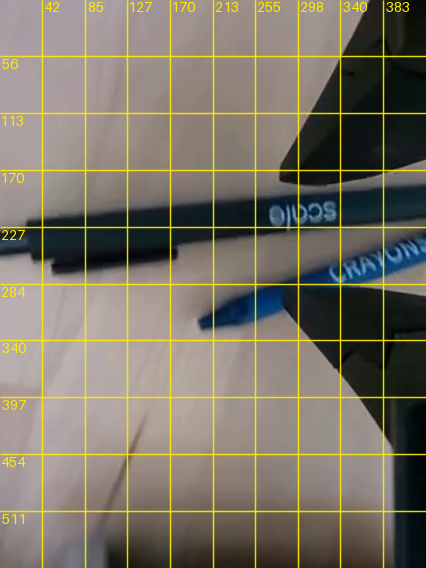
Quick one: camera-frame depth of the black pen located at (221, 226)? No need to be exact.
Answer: Somewhere near 11 cm.
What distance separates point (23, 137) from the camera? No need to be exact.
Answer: The depth is 11 cm.
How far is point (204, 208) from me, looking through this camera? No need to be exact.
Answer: Around 11 cm.
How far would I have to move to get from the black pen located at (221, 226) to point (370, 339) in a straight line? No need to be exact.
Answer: About 6 cm, straight-line.
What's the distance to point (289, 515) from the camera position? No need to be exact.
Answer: Point (289, 515) sits about 14 cm away.
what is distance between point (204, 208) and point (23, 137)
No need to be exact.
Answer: It comes to 5 cm.
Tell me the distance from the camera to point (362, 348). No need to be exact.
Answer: About 7 cm.
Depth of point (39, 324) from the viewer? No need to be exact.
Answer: Roughly 11 cm.
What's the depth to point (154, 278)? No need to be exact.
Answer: Approximately 12 cm.
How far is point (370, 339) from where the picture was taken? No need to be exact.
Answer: Point (370, 339) sits about 6 cm away.
